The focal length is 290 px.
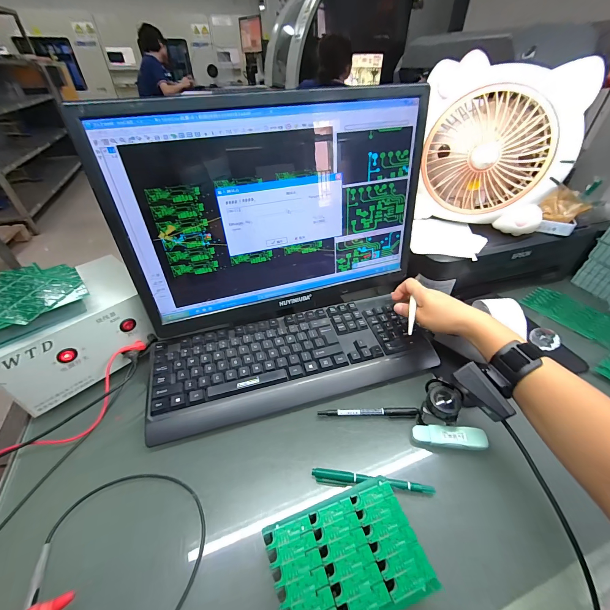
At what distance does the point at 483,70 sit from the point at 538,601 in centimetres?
67.5

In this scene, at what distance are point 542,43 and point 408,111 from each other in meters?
1.483

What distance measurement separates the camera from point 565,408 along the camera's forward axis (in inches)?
11.22

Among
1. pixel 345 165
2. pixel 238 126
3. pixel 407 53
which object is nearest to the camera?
pixel 238 126

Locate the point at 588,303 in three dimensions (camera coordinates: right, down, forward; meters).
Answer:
(0.615, -0.004, 0.625)

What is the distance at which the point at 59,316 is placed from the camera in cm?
36.8

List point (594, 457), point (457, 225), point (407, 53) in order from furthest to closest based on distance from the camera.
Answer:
point (407, 53) > point (457, 225) > point (594, 457)

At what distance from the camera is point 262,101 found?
1.118ft

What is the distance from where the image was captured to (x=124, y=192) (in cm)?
34.0

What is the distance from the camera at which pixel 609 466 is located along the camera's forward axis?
0.255m

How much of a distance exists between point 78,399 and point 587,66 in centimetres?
88.2

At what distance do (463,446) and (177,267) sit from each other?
0.443 m

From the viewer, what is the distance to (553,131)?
445 mm

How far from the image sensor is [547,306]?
58.1 centimetres

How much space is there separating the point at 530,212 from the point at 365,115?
35.7cm

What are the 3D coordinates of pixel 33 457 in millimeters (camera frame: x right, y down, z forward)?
(-358, 201, 379)

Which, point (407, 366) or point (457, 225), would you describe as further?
point (457, 225)

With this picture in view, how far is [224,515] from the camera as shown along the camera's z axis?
1.042 ft

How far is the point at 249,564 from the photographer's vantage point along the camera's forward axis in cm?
29.1

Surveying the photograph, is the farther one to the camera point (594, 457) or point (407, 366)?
point (407, 366)

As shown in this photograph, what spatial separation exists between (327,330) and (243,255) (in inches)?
7.18

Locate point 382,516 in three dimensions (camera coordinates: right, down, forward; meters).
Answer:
(0.073, 0.201, 0.273)

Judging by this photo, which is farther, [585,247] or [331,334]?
[585,247]
